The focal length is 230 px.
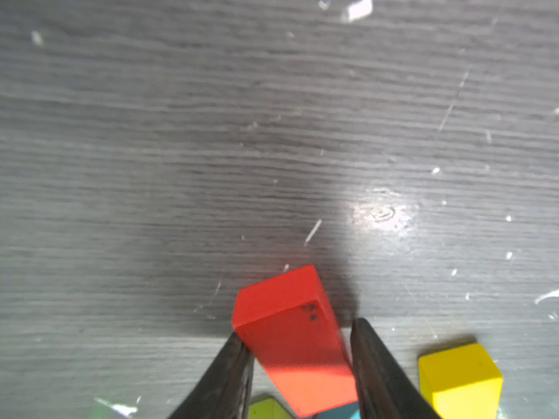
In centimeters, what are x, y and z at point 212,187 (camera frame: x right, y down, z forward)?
(-1.9, -0.6, 7.1)

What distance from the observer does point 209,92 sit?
2.34 inches

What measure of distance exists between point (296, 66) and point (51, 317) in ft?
0.385

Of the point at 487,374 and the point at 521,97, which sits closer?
the point at 521,97

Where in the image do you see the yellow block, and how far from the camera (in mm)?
[459,381], 96 mm

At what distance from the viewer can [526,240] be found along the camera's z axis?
79 millimetres

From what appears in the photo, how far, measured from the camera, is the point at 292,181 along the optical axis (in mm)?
70

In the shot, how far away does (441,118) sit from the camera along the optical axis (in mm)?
61

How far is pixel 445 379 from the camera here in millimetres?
98

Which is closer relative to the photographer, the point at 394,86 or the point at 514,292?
the point at 394,86

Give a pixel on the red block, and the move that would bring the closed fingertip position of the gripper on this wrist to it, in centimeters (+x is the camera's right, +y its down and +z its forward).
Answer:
(290, 337), offset (-0.4, -0.8, -1.7)

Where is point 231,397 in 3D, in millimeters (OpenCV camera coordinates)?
(-13, 51, 71)

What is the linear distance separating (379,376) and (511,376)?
0.389ft

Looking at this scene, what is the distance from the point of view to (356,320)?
0.291 feet

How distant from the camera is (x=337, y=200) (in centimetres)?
7.2

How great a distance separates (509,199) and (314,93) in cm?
7.4

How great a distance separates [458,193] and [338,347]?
2.47 inches

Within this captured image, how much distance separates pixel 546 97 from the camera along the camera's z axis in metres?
0.058

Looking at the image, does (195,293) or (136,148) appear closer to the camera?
(136,148)
